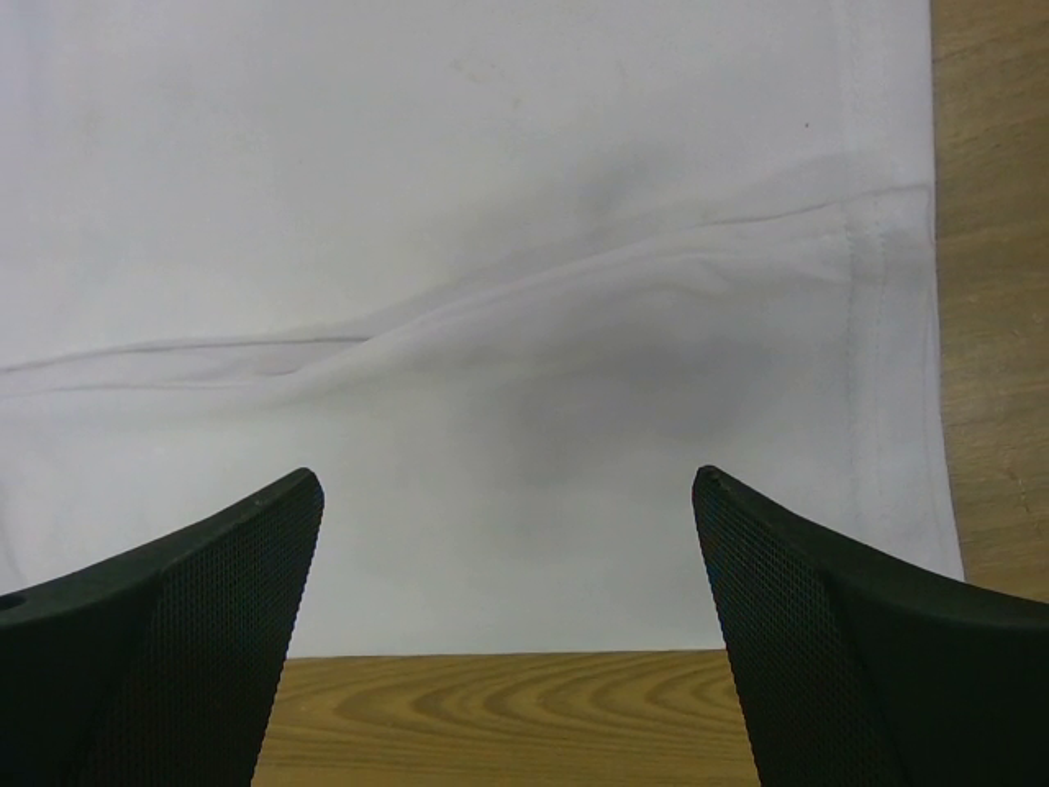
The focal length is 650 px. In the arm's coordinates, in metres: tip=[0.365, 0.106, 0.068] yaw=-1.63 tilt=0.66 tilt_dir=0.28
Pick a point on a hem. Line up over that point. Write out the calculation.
Hem: pixel (885, 295)
Where the gripper would land: (551, 418)
Error right in the image ≈ 0.090 m
Error up in the image ≈ 0.039 m
Image right, in the arm's axes = (cos(yaw), sin(yaw)) = (cos(-1.63), sin(-1.63)) = (-0.059, -0.998)
Image up, in the arm's axes = (-sin(yaw), cos(yaw)) = (0.998, -0.059)
Move = error right × image right + error up × image up = 0.090 × (-0.059, -0.998) + 0.039 × (0.998, -0.059) = (0.034, -0.092) m
Target = tip + move = (0.365, 0.106) + (0.034, -0.092) = (0.399, 0.014) m
Distance to move = √(0.034² + (-0.092)²) = 0.098 m
Lined up already (within 0.02 m)? 0.098 ≥ 0.02, so no
